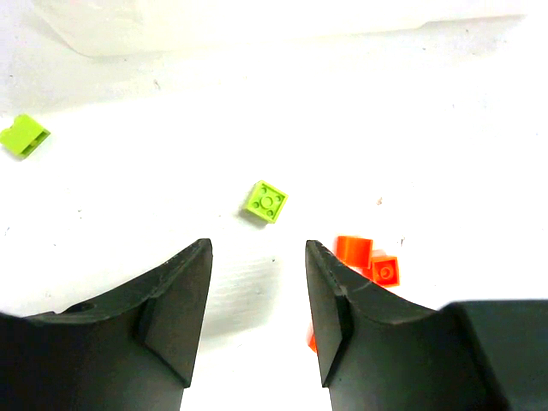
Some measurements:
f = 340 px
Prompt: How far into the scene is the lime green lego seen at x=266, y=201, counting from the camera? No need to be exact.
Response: 16cm.

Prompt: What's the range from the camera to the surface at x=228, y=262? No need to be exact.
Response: 17cm.

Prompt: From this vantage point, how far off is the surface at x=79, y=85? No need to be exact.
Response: 15cm.

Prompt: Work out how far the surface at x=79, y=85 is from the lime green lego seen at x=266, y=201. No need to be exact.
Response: 10cm.

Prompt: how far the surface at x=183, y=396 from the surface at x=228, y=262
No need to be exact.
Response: 7cm.

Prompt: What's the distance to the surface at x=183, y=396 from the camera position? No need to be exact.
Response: 10cm.

